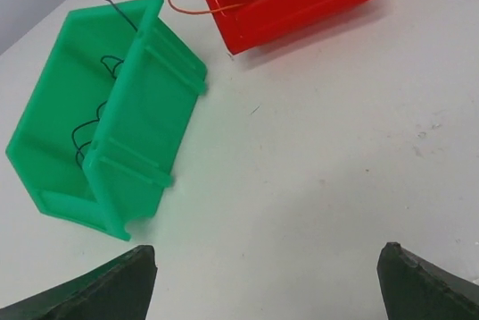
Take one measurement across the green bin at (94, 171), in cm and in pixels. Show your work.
Physical size ~ 13.2 cm
Edge pixels: (40, 76), (180, 141)
Size in pixels = sqrt((180 - 40)**2 + (141 - 76)**2) = 154 px
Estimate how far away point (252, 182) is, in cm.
29.3
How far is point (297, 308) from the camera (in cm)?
24.7
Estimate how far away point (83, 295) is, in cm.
9.4
